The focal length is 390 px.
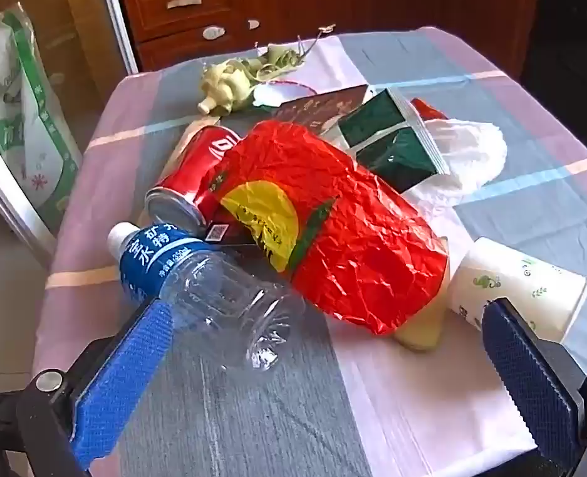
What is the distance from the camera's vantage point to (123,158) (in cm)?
40.9

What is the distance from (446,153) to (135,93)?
1.533 ft

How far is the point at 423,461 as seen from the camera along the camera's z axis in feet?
0.63

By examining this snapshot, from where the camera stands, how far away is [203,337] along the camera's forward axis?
0.22 meters

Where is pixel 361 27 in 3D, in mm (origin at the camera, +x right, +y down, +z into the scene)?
(253, -811, 1310)

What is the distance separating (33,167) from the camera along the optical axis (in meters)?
0.83

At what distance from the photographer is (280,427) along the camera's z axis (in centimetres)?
21.8

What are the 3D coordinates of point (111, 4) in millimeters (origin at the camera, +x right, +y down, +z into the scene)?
(-630, -752, 1009)

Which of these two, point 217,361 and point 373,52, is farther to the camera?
point 373,52

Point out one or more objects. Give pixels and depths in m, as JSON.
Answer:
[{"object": "blue label", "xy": [154, 261], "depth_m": 0.229}, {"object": "crumpled red bag", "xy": [342, 228], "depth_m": 0.220}, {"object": "green packet", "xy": [389, 140], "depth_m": 0.247}, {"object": "checked tablecloth", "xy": [311, 422], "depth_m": 0.218}, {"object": "red soda can", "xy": [198, 175], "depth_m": 0.295}]

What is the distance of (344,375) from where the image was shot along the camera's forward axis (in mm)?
236

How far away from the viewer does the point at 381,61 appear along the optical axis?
502 millimetres

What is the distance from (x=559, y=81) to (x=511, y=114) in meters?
0.74

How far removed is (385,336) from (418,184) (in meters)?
0.10

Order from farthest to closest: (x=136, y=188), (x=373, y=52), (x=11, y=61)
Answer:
1. (x=11, y=61)
2. (x=373, y=52)
3. (x=136, y=188)

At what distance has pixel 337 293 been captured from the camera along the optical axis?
0.23m

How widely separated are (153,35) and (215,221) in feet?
3.94

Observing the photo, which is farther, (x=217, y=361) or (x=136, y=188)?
(x=136, y=188)
